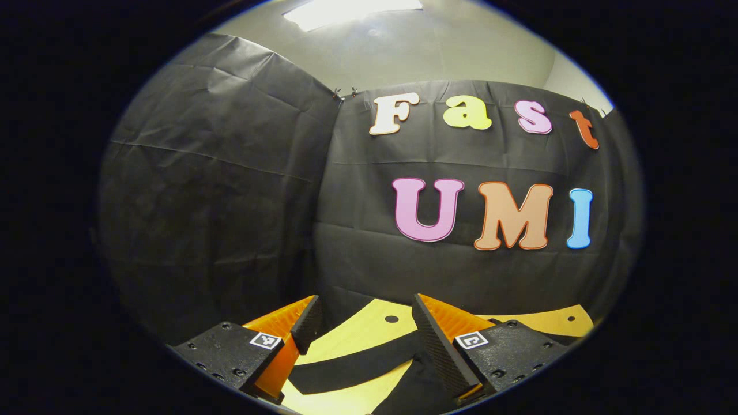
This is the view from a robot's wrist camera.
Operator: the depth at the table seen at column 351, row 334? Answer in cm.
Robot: ~44.5 cm
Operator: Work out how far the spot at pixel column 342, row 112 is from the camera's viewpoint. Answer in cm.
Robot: ~107.6 cm
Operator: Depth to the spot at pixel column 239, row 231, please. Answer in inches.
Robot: ~20.9 in
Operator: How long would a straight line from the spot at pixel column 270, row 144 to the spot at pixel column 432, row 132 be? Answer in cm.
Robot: ~74.3 cm
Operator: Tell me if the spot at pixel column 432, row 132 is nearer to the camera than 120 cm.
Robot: yes
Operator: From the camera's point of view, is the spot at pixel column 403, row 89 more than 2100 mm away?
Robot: no
